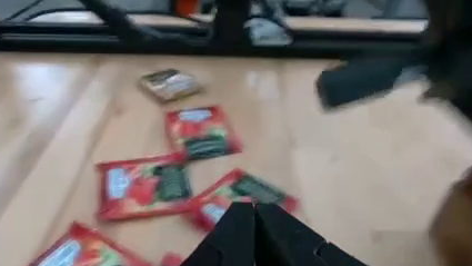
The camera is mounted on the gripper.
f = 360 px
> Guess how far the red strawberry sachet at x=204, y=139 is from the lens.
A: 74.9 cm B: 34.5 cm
B
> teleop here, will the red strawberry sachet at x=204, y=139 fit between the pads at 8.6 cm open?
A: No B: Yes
B
